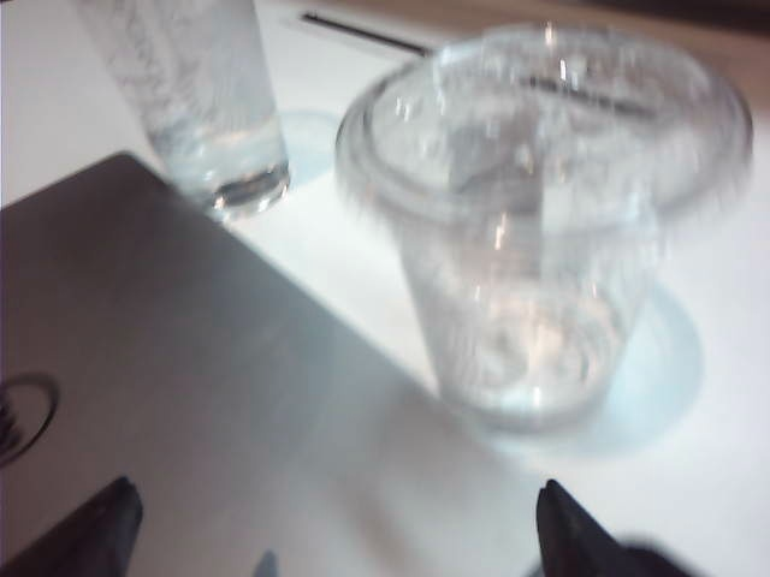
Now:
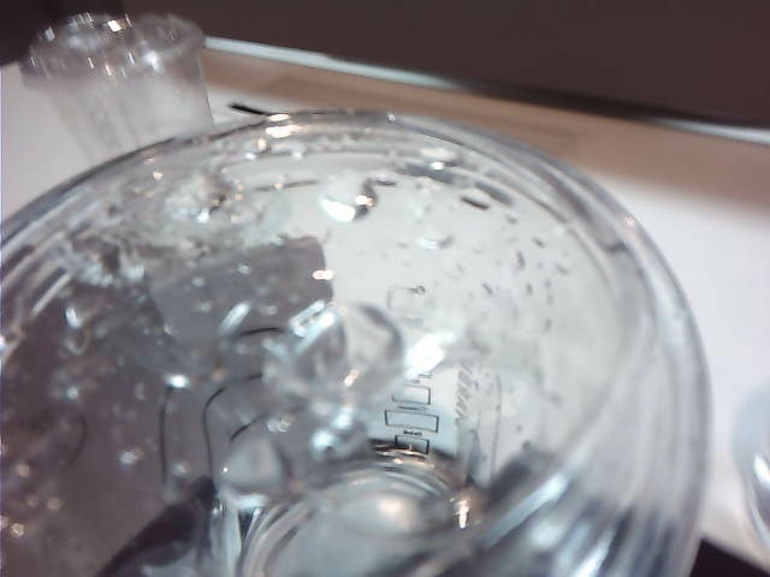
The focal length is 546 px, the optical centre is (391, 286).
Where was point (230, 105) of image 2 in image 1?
[302, 14]
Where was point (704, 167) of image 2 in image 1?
out of view
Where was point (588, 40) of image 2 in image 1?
out of view
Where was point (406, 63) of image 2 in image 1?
out of view
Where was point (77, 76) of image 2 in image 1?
out of view
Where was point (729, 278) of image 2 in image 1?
out of view
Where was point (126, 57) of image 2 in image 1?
out of view
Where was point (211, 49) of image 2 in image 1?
out of view
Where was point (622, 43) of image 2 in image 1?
out of view
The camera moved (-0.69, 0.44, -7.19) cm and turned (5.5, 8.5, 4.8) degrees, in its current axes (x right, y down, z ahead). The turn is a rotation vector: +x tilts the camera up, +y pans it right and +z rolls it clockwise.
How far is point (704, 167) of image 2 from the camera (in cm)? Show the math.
In image 1: out of view, so can't triangulate
Depth by eye ≈ 40.7 cm
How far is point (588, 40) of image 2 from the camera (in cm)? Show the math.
In image 1: out of view, so can't triangulate
Depth by eye ≈ 45.0 cm
